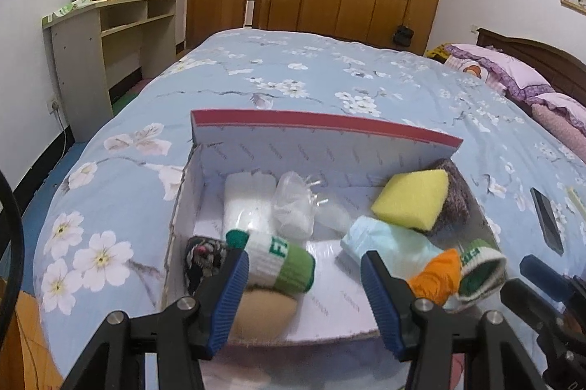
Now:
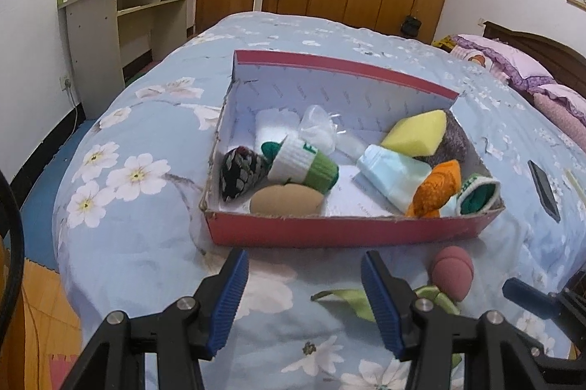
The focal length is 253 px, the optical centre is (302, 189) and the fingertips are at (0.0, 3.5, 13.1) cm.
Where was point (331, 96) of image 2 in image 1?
[311, 155]
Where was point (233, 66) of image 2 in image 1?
[193, 128]
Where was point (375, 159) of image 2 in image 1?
[362, 238]
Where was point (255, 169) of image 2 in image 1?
[219, 264]
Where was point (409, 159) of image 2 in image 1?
[403, 230]
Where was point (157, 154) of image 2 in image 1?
[120, 233]
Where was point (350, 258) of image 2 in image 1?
[328, 358]
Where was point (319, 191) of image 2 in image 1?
[291, 298]
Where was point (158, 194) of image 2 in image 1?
[123, 286]
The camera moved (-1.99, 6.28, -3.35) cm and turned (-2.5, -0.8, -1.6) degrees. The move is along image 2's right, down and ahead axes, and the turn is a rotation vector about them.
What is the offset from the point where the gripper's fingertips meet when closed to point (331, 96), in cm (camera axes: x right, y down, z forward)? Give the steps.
Match in image 1: (311, 155)
Lens distortion: too large to triangulate
Depth: about 27.6 cm
Right of the camera: about 3.4 cm
Down from the camera: about -10.7 cm
From the fingertips = (right, down, depth) - fingertips = (3.4, -10.7, 27.6) - (0.0, 3.5, 13.1) = (3.4, -14.2, 14.5) cm
Would closing now pinch that exact spot? no
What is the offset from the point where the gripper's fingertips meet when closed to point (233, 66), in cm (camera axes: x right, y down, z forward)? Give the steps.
Match in image 1: (193, 128)
Lens distortion: too large to triangulate
Depth: about 23.1 cm
Right of the camera: about -7.0 cm
Down from the camera: about -12.6 cm
From the fingertips = (right, down, depth) - fingertips = (-7.0, -12.6, 23.1) - (0.0, 3.5, 13.1) = (-7.0, -16.1, 10.0) cm
Would closing now pinch that exact spot? no
